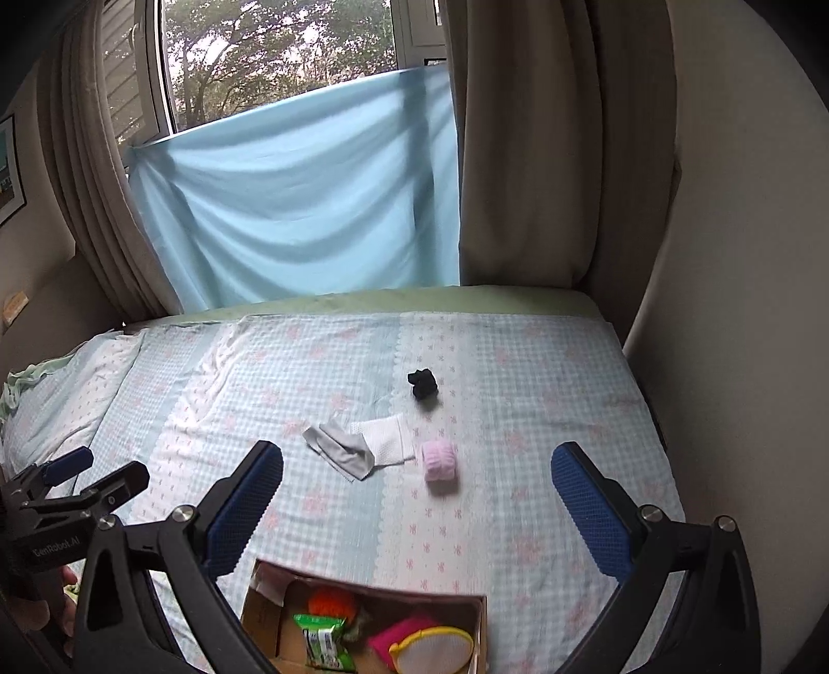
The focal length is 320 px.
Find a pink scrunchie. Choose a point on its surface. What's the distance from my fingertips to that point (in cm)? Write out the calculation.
Where the fingertips would meet: at (418, 442), depth ≈ 12.9 cm
Pink scrunchie: at (439, 454), depth ≈ 49.4 cm
Ahead = object depth − fingertip depth = 49.4 − 12.9 = 36.5 cm
Right of the fingertips ≈ 3.7 cm
Down from the fingertips ≈ 12.5 cm
Distance = √(ahead² + right² + down²) = √(36.5² + 3.7² + 12.5²) = 38.8 cm
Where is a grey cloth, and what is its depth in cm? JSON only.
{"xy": [343, 450], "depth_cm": 55.9}
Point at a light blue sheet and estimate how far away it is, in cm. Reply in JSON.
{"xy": [332, 188], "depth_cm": 88.3}
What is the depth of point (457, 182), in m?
0.870
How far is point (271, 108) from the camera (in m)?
0.680
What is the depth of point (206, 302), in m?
1.207
